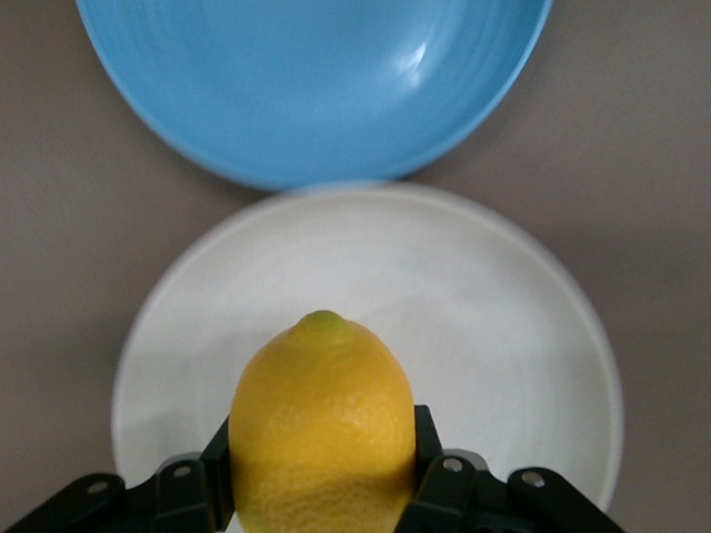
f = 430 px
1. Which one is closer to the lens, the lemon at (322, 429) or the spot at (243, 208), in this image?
The lemon at (322, 429) is closest.
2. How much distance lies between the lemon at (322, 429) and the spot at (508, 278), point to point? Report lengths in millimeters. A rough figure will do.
Just about 120 mm.
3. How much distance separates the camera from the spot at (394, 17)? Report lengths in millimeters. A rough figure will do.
Maybe 191 mm.
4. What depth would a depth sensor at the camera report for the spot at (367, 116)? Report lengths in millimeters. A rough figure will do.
That's 198 mm.
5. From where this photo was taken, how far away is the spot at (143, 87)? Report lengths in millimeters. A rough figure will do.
Its depth is about 185 mm.
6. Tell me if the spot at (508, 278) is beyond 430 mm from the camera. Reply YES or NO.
NO
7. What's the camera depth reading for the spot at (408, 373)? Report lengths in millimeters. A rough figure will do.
Roughly 210 mm from the viewpoint.
